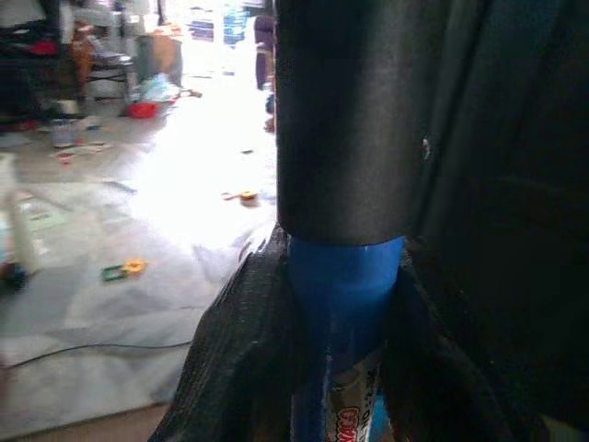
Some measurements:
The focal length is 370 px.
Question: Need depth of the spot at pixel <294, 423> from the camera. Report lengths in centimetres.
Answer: 8.4

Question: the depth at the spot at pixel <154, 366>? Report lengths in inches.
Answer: 38.7

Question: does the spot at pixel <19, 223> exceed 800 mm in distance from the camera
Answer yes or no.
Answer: Yes

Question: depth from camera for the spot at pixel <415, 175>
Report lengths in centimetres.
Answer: 6.3

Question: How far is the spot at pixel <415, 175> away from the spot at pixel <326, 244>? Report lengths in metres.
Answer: 0.019

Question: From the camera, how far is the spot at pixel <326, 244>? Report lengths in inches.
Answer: 2.4

